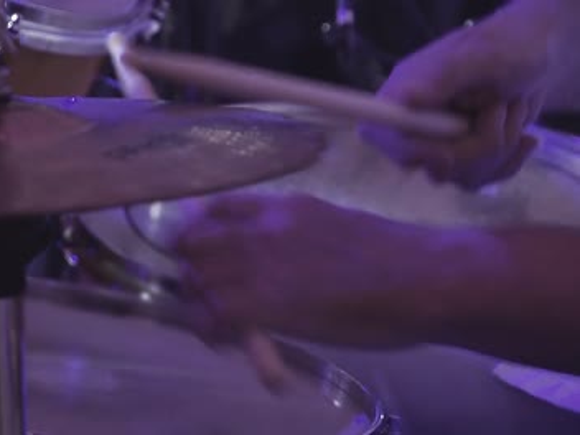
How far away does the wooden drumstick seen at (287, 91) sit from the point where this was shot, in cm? Its depth is about 111 centimetres.
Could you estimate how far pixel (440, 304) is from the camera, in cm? About 111 centimetres.
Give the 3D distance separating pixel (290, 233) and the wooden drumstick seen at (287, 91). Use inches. I get 4 inches.
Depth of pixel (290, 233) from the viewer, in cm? It's roughly 109 centimetres from the lens.
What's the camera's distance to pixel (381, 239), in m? The depth is 1.13 metres.
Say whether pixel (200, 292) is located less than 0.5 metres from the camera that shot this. No.
